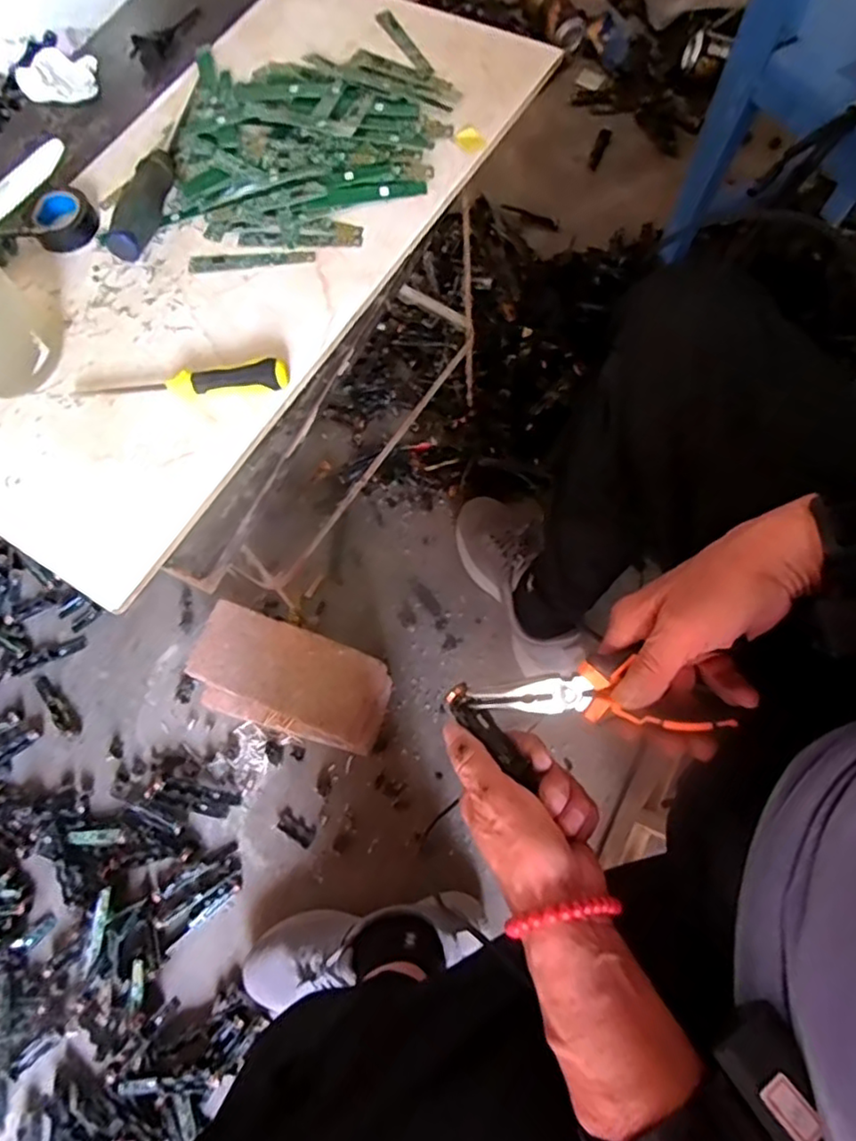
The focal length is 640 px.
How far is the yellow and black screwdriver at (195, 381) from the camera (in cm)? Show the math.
Edges: (76, 392), (289, 373)
Physical size parallel to the image plane ≈ 15.1 cm
Size in pixels = √((289 - 76)² + (392 - 373)²) = 214 px
Depth = focal length · physical size / size in pixels = 640 · 15.1 / 214 = 45.2 cm
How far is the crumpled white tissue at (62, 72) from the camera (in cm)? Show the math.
Edges: (14, 76), (97, 76)
Physical size parallel to the image plane ≈ 7.6 cm
Size in pixels = 97 - 14 = 83 px
Depth = focal length · physical size / size in pixels = 640 · 7.6 / 83 = 58.6 cm
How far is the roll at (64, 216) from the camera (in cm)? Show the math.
Edges: (29, 220), (99, 220)
Physical size parallel to the image plane ≈ 5.7 cm
Size in pixels = 99 - 29 = 70 px
Depth = focal length · physical size / size in pixels = 640 · 5.7 / 70 = 52.1 cm
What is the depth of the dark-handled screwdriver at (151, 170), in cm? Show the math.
Edges: (198, 76), (138, 258)
Physical size parallel to the image plane ≈ 15.8 cm
Size in pixels = √((198 - 138)² + (258 - 76)²) = 192 px
Depth = focal length · physical size / size in pixels = 640 · 15.8 / 192 = 52.7 cm
